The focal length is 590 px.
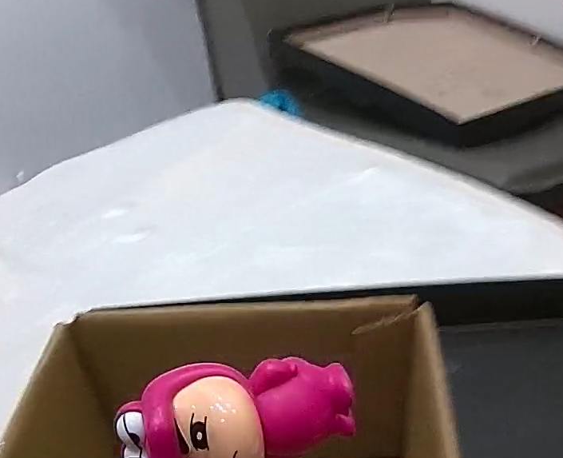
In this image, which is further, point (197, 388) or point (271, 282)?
point (271, 282)

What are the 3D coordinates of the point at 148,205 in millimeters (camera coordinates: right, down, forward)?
(-124, -23, 548)

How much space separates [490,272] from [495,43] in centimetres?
62.4

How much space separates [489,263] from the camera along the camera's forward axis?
0.40 metres

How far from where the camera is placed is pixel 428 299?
0.33m

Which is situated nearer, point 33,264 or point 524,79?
point 33,264

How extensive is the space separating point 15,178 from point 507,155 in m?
1.26

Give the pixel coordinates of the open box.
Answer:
(247,356)

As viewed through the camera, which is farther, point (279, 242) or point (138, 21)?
point (138, 21)

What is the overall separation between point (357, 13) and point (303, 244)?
56.4cm

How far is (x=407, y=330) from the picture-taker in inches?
8.67

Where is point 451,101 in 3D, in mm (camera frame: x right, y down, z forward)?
(207, -159, 694)

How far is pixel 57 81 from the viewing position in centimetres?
146.3

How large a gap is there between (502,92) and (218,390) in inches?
27.95

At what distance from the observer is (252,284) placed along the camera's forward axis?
417 millimetres

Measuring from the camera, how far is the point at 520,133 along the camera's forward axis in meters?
0.65

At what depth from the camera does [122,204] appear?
55.6cm

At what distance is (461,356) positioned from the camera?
0.32 m
